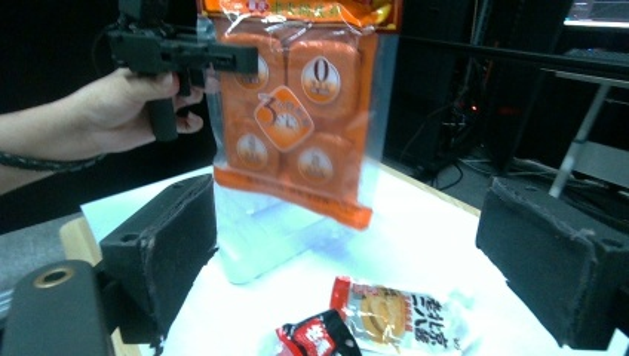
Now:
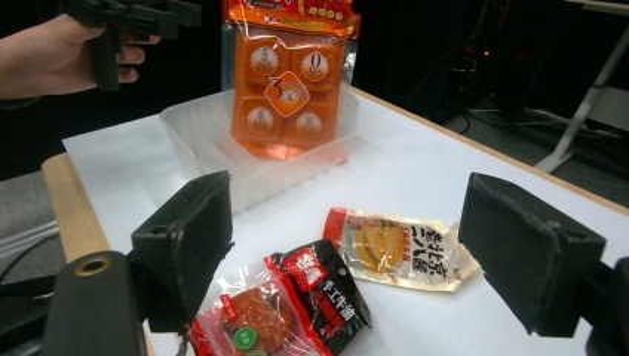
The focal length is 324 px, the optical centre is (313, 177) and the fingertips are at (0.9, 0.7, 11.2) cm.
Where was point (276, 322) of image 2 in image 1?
out of view
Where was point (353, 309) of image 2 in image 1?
out of view
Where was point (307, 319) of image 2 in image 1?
out of view
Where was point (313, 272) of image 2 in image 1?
[322, 343]
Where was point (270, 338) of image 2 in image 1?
out of view
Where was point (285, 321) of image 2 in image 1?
out of view
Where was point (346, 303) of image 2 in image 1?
out of view
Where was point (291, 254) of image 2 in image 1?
[301, 325]
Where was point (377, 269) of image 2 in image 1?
[382, 339]
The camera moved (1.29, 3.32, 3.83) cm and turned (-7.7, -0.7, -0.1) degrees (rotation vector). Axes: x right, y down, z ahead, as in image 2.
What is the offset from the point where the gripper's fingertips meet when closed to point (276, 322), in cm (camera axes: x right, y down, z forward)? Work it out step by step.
In image 1: out of view, so can't triangulate
Depth by eye ≈ 26.1 cm
Right of the camera = (x - centre x) * depth / focal length = (276 - 313) * 26.1 / 324 = -3.0 cm
Down from the camera = (y - centre y) * depth / focal length = (322 - 177) * 26.1 / 324 = 11.7 cm
Offset = (right, down, depth) - fingertips = (-3.0, 11.7, 26.1) - (0.9, 0.7, 11.2) = (-3.9, 11.0, 14.9) cm
Would the fingertips close on that exact spot? no
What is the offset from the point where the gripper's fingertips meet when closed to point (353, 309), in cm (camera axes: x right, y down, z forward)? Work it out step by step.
In image 1: out of view, so can't triangulate
Depth by eye ≈ 26.2 cm
Right of the camera = (x - centre x) * depth / focal length = (353 - 313) * 26.2 / 324 = 3.2 cm
Down from the camera = (y - centre y) * depth / focal length = (309 - 177) * 26.2 / 324 = 10.7 cm
Offset = (right, down, depth) - fingertips = (3.2, 10.7, 26.2) - (0.9, 0.7, 11.2) = (2.3, 10.0, 15.0) cm
Would the fingertips close on that exact spot? no
